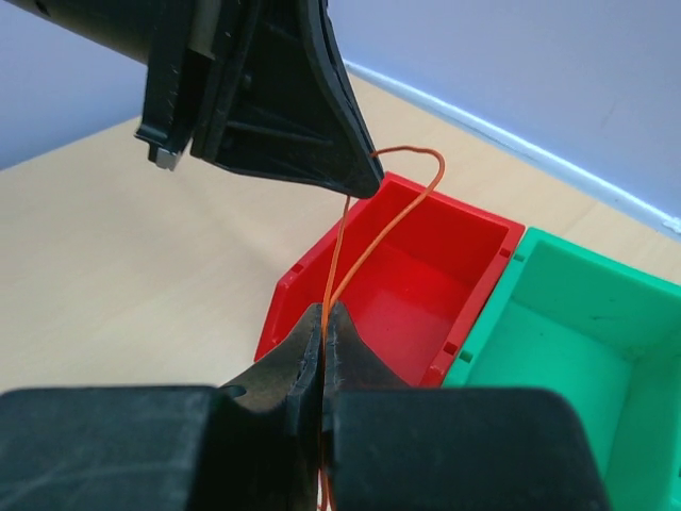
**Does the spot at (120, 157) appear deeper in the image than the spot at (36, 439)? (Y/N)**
Y.

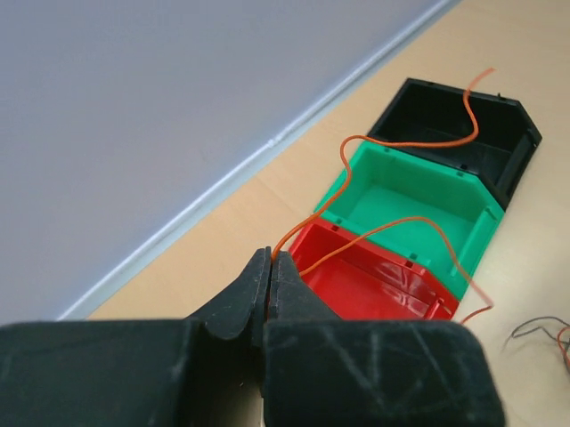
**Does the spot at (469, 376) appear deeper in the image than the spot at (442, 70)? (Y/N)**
N.

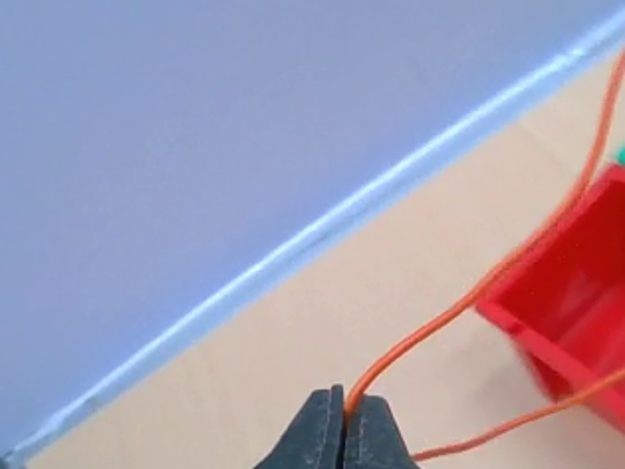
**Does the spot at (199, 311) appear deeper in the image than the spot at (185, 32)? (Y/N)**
Y.

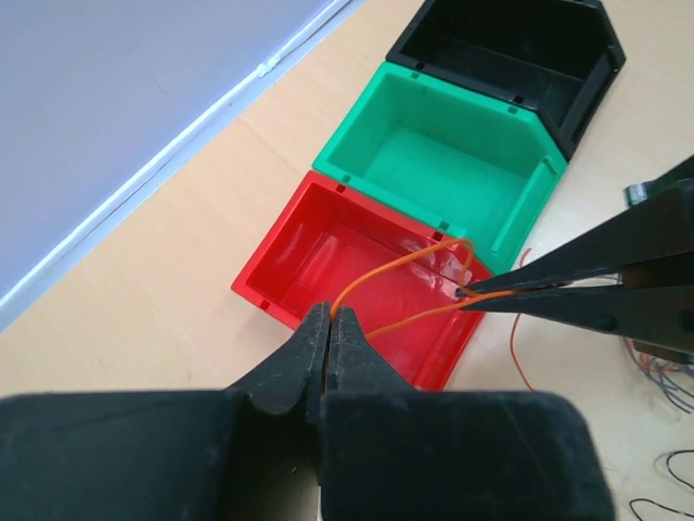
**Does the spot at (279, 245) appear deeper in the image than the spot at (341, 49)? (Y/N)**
N.

